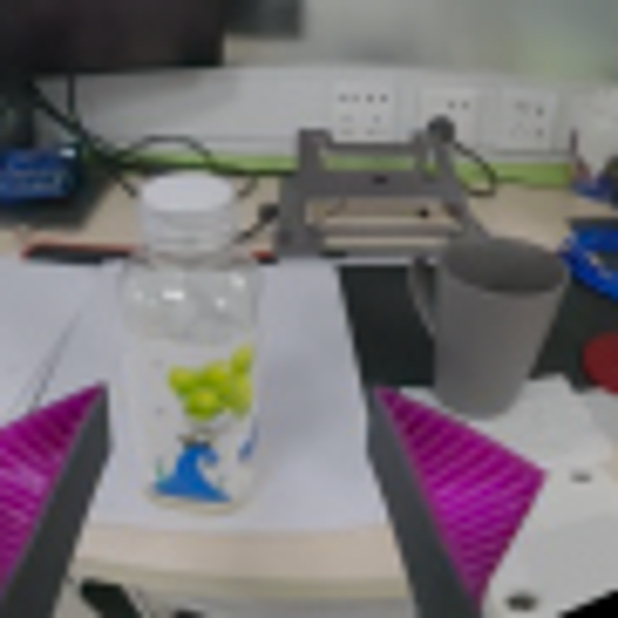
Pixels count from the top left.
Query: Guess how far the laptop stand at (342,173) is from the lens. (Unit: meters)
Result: 0.648
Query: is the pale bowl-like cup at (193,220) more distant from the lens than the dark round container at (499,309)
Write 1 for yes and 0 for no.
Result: 0
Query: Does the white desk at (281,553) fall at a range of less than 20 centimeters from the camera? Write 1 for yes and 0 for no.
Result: 0
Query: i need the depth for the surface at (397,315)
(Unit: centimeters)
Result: 50.0
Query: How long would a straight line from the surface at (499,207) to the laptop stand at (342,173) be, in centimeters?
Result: 21.1
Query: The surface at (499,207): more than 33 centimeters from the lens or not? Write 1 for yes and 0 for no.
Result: 1
